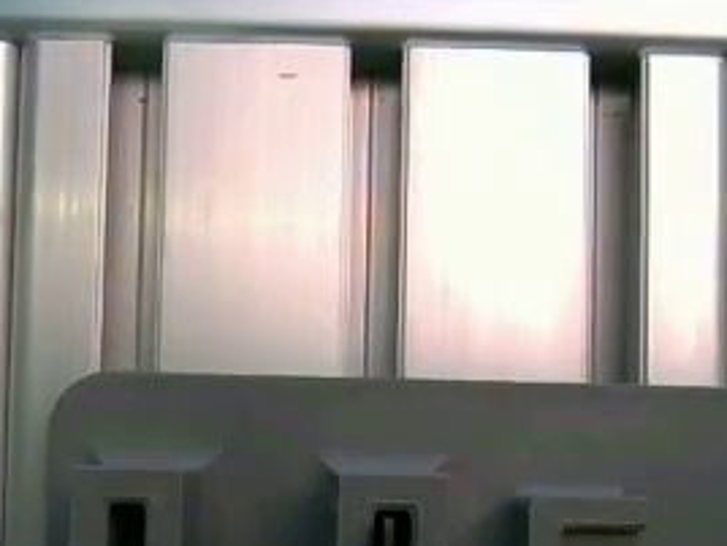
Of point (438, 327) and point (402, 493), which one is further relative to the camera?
point (438, 327)

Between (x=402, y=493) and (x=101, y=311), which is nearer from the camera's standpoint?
(x=402, y=493)

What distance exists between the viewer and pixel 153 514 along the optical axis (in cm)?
14.2

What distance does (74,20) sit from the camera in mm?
182

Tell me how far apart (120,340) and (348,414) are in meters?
0.040

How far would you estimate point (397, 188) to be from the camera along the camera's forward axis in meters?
0.183

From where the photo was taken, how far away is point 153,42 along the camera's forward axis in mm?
184

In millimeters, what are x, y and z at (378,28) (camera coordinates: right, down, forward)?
(2, -40, 185)

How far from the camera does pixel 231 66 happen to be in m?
0.182

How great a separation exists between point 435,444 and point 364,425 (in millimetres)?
11

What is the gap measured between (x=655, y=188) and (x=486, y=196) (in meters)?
0.028

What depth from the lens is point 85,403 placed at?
0.538 feet

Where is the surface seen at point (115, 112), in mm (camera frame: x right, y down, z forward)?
(-42, -27, 185)

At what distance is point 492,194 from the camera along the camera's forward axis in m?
0.181

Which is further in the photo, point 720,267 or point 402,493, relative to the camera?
point 720,267

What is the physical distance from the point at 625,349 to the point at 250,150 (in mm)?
70

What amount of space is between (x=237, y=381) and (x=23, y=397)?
0.036 metres

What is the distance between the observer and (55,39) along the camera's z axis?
0.594ft

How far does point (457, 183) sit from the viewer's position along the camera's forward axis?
0.181m

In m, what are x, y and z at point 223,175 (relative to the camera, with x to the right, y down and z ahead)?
(-0.023, -0.016, 0.179)
